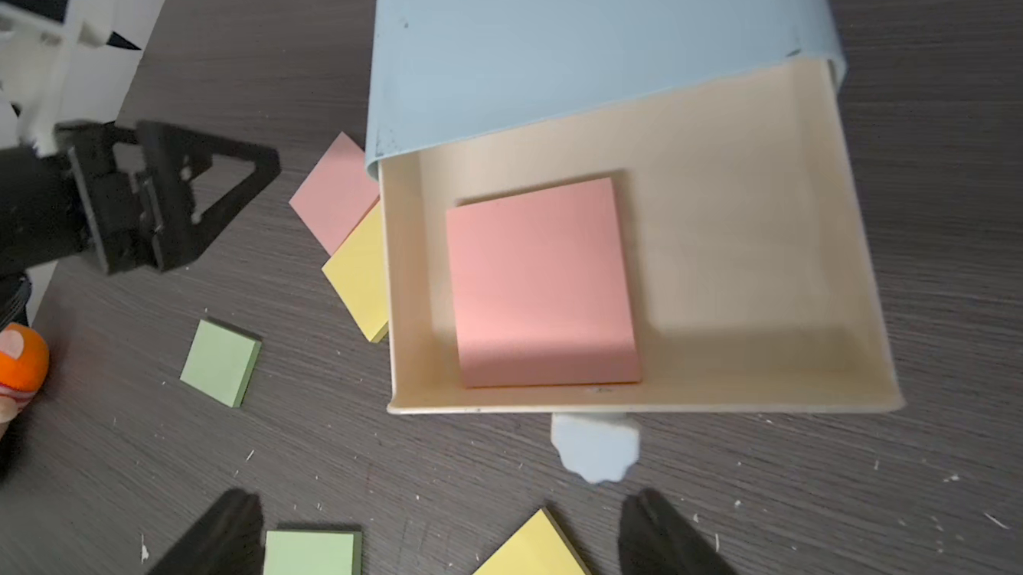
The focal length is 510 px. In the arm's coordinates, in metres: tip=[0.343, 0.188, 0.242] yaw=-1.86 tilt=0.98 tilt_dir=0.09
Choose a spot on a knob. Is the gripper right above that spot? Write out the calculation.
Knob: at (596, 449)
Going straight down, the gripper lands at: (652, 482)
Gap right in the picture ≈ 0.003 m
Gap up in the picture ≈ 0.012 m
Picture right, in the arm's axes = (cos(yaw), sin(yaw)) = (cos(-1.86), sin(-1.86)) = (-0.285, -0.958)
Picture up, in the arm's axes = (-sin(yaw), cos(yaw)) = (0.958, -0.285)
Move = gap right × picture right + gap up × picture up = 0.003 × (-0.285, -0.958) + 0.012 × (0.958, -0.285) = (0.011, -0.006) m
Goal = tip + move = (0.343, 0.188) + (0.011, -0.006) = (0.354, 0.182) m
Distance to move = √(0.011² + (-0.006)²) = 0.013 m
Lined up (within 0.02 m)? 0.013 < 0.02, so yes
